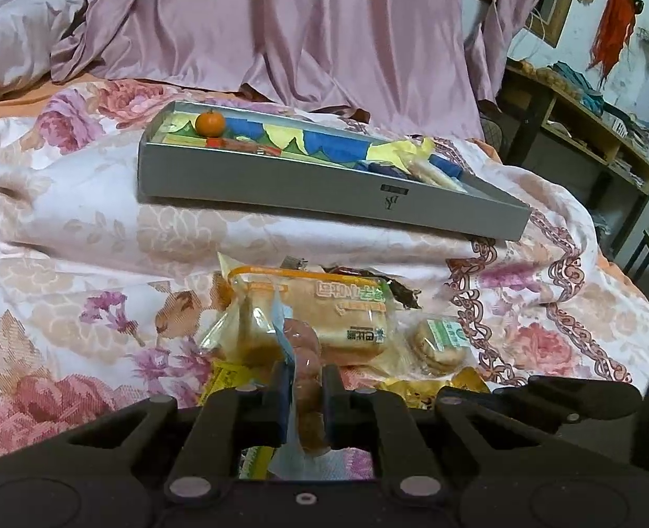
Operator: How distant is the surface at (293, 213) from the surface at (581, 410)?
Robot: 9.3 inches.
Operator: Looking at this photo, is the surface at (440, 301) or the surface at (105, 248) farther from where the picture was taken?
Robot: The surface at (440, 301).
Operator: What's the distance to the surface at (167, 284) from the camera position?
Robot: 10.0 inches.
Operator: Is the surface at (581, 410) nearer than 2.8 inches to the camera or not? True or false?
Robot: False.
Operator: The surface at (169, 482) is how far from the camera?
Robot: 2.2 inches.
